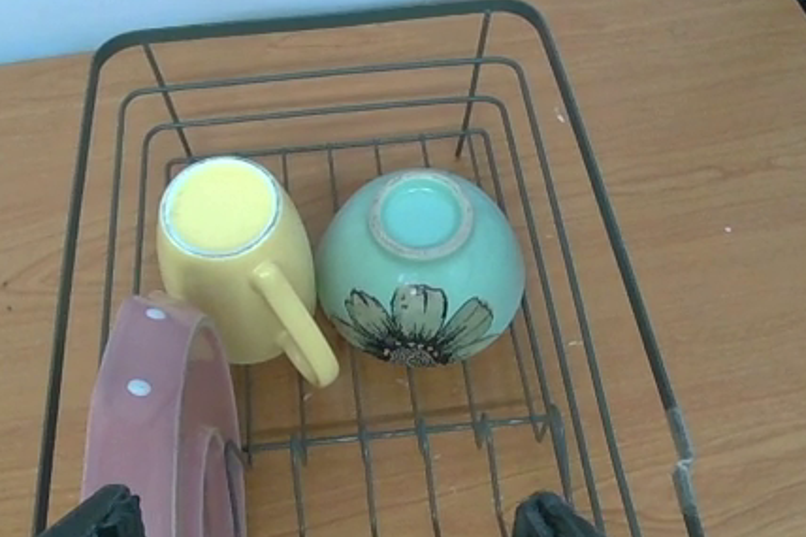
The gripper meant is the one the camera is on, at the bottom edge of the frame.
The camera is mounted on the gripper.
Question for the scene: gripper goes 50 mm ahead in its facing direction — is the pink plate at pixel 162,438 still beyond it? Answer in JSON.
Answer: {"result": true}
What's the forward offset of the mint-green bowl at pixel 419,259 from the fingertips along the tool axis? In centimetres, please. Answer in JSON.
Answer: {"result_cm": 25.8}
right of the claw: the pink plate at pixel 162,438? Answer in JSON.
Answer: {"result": false}
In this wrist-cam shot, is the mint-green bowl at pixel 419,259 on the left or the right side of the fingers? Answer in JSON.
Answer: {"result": "right"}
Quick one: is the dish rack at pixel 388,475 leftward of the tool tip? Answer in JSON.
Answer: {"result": false}
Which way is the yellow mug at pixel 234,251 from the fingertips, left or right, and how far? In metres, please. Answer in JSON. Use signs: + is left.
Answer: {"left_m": 0.043}
